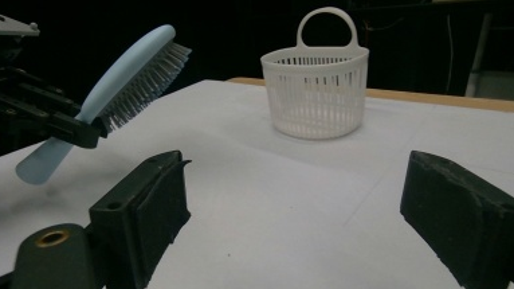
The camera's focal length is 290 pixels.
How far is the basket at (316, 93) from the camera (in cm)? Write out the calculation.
Actual size ≈ 12.0 cm
Edges: (266, 84), (366, 66)
Size in the image = sqrt((366 - 266)^2 + (84 - 66)^2) = 102 px
Depth = focal length * actual size / size in the image = 290 * 12.0 / 102 = 34.1 cm
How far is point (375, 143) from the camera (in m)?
0.34
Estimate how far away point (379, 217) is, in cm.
23.5
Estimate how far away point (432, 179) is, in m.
0.09
